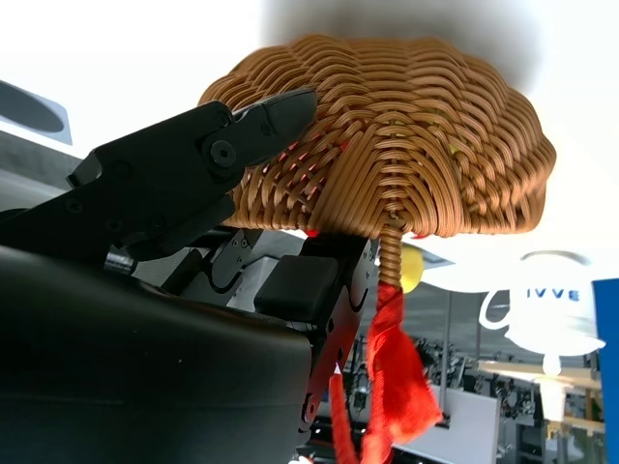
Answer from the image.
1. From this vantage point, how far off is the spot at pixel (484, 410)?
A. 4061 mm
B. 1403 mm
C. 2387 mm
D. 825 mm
B. 1403 mm
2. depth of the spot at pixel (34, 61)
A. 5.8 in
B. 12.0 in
B. 12.0 in
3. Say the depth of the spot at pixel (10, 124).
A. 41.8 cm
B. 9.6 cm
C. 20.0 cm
A. 41.8 cm
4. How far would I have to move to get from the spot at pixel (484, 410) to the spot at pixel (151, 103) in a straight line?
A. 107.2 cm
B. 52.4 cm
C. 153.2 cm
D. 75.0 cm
C. 153.2 cm
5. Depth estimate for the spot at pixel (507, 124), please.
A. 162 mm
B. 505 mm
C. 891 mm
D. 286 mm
A. 162 mm
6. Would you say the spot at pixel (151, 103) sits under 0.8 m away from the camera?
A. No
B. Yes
B. Yes
